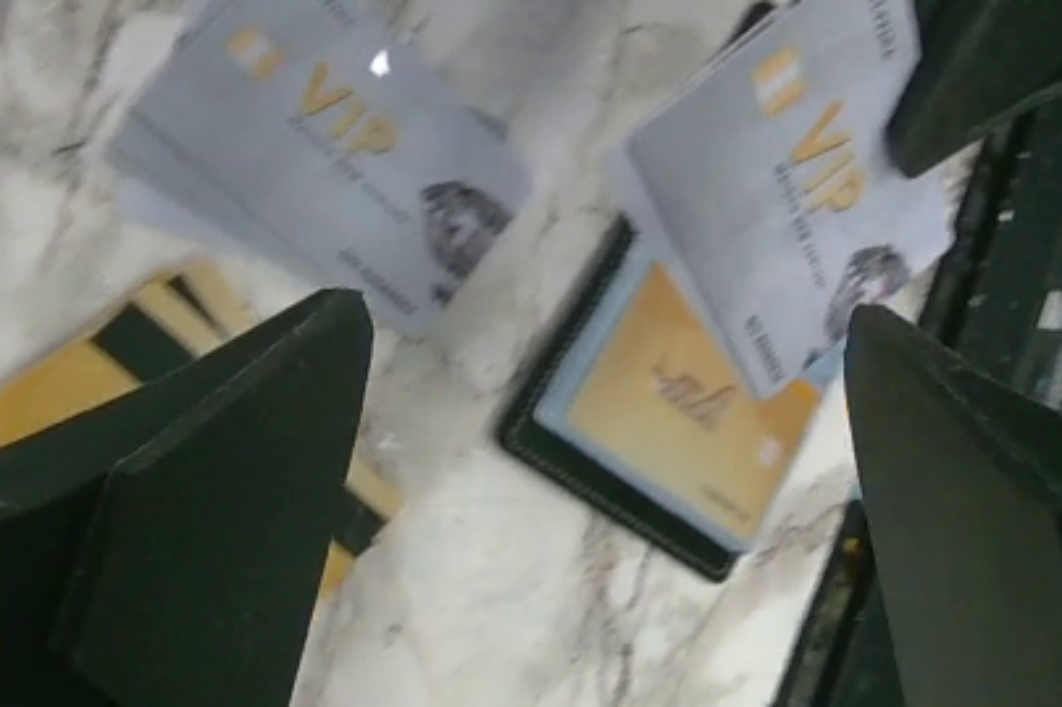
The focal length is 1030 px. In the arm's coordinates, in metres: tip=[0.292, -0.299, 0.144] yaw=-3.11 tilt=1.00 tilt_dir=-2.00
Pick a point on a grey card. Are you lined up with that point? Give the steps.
Grey card: pixel (293, 124)
Going straight down, the gripper lands at: (329, 272)
Error right in the image ≈ -0.010 m
Error up in the image ≈ 0.035 m
Image right, in the arm's axes = (cos(yaw), sin(yaw)) = (cos(-3.11), sin(-3.11)) = (-1.000, -0.032)
Image up, in the arm's axes = (-sin(yaw), cos(yaw)) = (0.032, -1.000)
Move = error right * image right + error up * image up = -0.010 * (-1.000, -0.032) + 0.035 * (0.032, -1.000) = (0.011, -0.035) m
Goal = tip + move = (0.292, -0.299) + (0.011, -0.035) = (0.303, -0.334) m
Length of the move = sqrt(0.011^2 + (-0.035)^2) = 0.037 m
Lined up (within 0.02 m)? 0.037 >= 0.02, so no
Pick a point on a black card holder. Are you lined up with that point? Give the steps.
Black card holder: pixel (542, 450)
Going straight down, the gripper lands at: (329, 272)
Error right in the image ≈ 0.057 m
Error up in the image ≈ -0.052 m
Image right, in the arm's axes = (cos(yaw), sin(yaw)) = (cos(-3.11), sin(-3.11)) = (-1.000, -0.032)
Image up, in the arm's axes = (-sin(yaw), cos(yaw)) = (0.032, -1.000)
Move = error right * image right + error up * image up = 0.057 * (-1.000, -0.032) + (-0.052) * (0.032, -1.000) = (-0.059, 0.050) m
Goal = tip + move = (0.292, -0.299) + (-0.059, 0.050) = (0.233, -0.249) m
Length of the move = sqrt((-0.059)^2 + 0.050^2) = 0.077 m
Lined up (within 0.02 m)? 0.077 >= 0.02, so no
